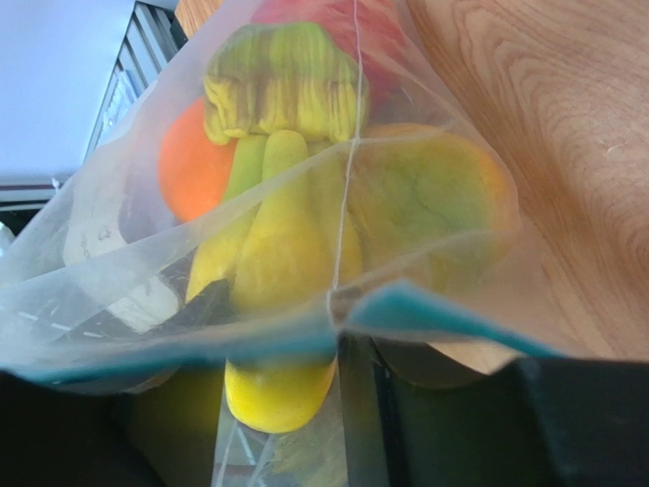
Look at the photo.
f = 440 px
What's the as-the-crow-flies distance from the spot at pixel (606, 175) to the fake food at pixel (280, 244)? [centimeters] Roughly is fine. 14 centimeters.
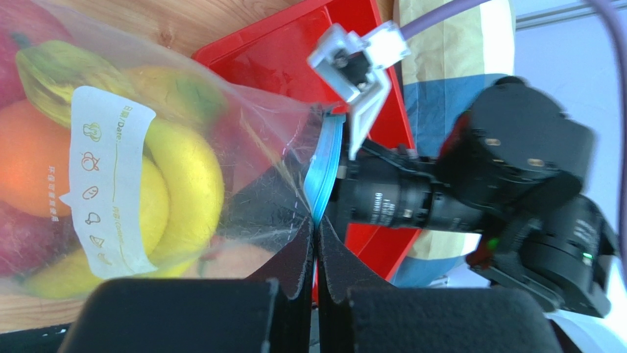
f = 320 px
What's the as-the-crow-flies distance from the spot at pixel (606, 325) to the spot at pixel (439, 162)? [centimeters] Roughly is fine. 18 centimeters.
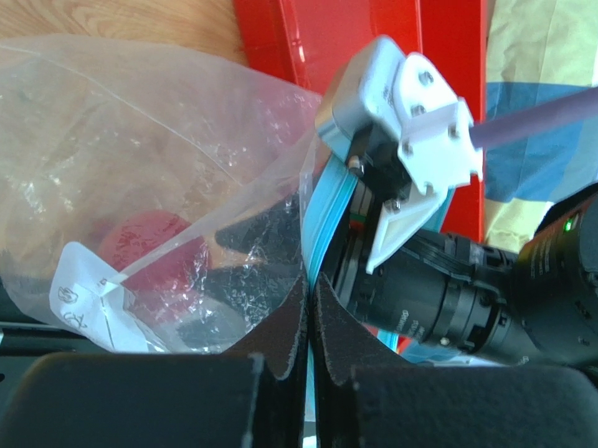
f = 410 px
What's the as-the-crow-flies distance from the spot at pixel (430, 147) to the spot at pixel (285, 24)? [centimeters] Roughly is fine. 19 centimeters.
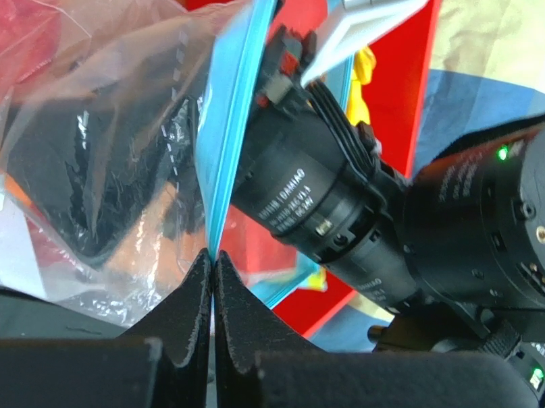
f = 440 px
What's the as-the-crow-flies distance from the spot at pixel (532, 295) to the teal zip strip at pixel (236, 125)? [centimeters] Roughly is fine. 10 centimeters.
